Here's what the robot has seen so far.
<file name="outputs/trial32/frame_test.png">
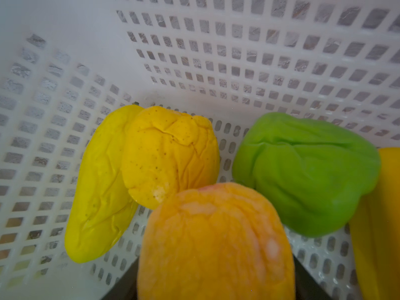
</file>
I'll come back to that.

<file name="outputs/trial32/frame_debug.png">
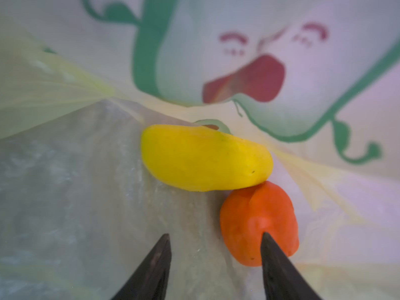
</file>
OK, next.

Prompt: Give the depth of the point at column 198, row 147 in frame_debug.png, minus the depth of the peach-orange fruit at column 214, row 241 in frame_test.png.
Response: 0.077 meters

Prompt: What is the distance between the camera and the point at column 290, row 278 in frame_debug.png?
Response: about 0.061 meters

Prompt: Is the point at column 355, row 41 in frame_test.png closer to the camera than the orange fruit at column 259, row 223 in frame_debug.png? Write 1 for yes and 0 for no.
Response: 1

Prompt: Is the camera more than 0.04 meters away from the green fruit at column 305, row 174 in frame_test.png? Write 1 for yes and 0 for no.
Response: 1

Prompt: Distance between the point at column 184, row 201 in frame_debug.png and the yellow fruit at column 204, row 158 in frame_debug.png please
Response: about 0.055 meters

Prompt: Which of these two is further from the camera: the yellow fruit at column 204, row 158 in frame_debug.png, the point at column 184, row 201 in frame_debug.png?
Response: the point at column 184, row 201 in frame_debug.png

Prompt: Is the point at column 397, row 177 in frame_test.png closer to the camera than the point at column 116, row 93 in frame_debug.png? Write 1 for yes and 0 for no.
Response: 1

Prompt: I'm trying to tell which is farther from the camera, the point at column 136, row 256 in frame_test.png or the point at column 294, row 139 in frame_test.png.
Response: the point at column 136, row 256 in frame_test.png

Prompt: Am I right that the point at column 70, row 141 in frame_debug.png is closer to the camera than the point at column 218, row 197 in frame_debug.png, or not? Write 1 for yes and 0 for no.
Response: 1

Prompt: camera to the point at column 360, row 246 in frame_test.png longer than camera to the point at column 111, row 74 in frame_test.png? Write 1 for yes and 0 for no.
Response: 0

